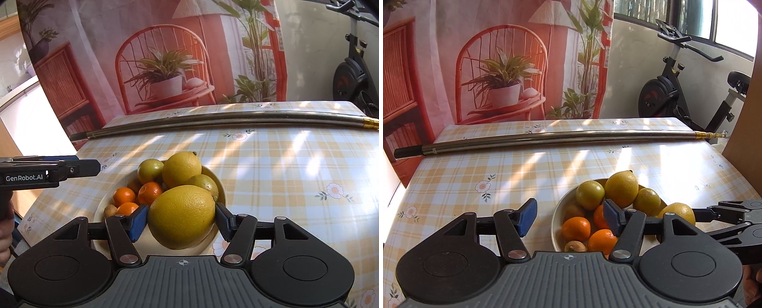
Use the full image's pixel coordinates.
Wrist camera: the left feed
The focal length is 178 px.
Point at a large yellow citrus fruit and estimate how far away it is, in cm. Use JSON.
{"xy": [181, 216], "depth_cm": 11.0}
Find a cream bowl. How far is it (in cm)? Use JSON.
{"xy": [221, 189], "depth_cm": 22.3}
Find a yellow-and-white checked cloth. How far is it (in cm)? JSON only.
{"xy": [296, 166], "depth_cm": 24.5}
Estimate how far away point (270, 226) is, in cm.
8.1
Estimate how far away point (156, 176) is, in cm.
26.6
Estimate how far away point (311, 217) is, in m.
0.174
